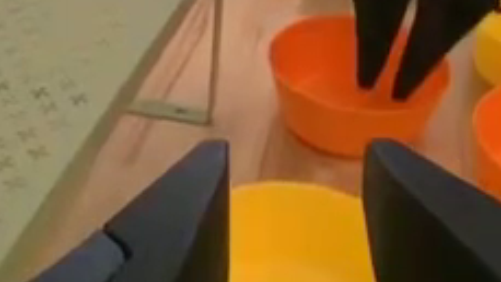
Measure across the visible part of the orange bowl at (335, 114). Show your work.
Physical size ~ 10.7 cm
Opposite edges: (271, 64), (431, 111)
Size in pixels = sqrt((431 - 271)**2 + (111 - 64)**2) = 167 px
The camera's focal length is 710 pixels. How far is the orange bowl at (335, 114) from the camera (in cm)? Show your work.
Distance from the camera = focal length * physical size / size in pixels = 710 * 10.7 / 167 = 45.5 cm
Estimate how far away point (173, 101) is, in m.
0.497
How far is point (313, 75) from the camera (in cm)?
49.2
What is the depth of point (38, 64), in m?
0.283
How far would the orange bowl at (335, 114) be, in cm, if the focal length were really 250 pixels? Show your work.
Distance from the camera = focal length * physical size / size in pixels = 250 * 10.7 / 167 = 16.0 cm
